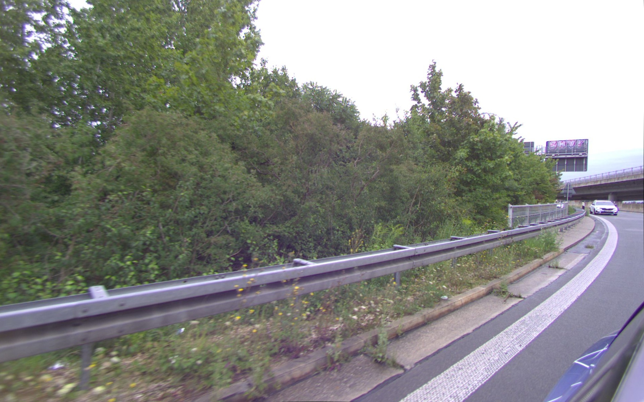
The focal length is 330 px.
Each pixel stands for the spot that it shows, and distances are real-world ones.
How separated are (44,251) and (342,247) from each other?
5.24 metres

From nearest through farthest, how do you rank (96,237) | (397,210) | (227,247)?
(96,237)
(227,247)
(397,210)

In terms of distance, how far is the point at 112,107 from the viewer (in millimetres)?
10406

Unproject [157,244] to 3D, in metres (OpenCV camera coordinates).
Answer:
(-2.34, 0.66, 4.87)

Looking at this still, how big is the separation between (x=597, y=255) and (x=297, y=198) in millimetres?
8384

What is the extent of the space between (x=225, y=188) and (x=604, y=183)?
7747cm

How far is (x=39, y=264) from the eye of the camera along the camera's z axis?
4.80 metres

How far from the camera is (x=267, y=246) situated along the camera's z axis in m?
6.47

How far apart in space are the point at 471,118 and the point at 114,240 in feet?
47.1

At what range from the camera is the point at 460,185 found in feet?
46.5

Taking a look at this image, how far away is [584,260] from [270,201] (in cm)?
770

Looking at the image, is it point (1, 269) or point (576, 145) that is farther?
point (576, 145)

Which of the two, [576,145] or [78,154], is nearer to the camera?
[78,154]

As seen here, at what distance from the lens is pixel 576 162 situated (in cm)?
4558

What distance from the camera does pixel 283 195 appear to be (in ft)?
22.5

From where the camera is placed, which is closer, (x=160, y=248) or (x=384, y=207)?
(x=160, y=248)

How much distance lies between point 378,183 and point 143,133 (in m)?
6.84

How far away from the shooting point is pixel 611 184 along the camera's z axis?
6252 centimetres

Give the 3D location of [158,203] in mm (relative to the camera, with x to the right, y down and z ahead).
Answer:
(-2425, 99, 5081)

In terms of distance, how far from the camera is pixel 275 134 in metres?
7.82

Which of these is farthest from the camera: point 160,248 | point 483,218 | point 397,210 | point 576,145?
point 576,145

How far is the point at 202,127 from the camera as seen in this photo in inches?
288

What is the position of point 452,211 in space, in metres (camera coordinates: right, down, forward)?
(4.71, 0.50, 11.65)
